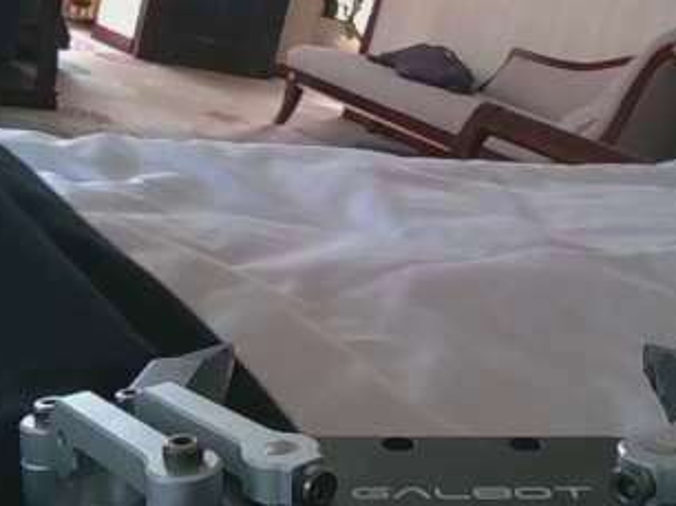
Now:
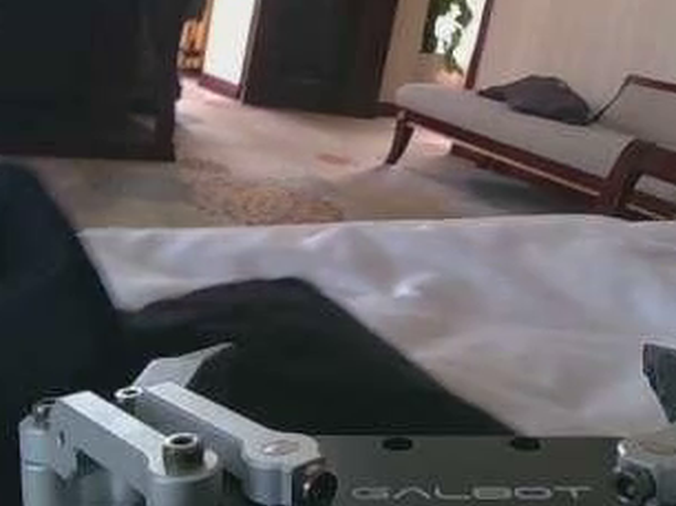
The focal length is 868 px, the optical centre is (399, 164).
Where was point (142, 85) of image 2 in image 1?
[25, 31]
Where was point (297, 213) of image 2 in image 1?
hidden
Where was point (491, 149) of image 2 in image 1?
[375, 112]
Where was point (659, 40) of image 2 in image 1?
[544, 16]
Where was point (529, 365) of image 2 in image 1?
[209, 238]
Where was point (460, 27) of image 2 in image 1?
out of view
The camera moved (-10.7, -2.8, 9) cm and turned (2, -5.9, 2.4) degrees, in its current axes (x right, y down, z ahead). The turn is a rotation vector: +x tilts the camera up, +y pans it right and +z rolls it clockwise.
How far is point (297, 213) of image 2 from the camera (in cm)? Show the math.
Same point in image 1: hidden, so can't triangulate
Depth by eye: about 289.0 cm
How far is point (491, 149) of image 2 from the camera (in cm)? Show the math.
Same point in image 1: (375, 112)
Lens distortion: small
With the camera's turn undone = (375, 112) rotated by (-2, 5.9, -2.4) degrees = (463, 141)
Shift in x = 463 - 491 = -28 px
Pixels from centre = 463 - 399 = 64 px
Depth = (focal length * move right - pixels from centre * move ahead) / shift = (868 * (-10.7) - 64 * 9) / (-28) = (-9287.6 - 576) / (-28) = -9863.6 / (-28) = 352.3 cm
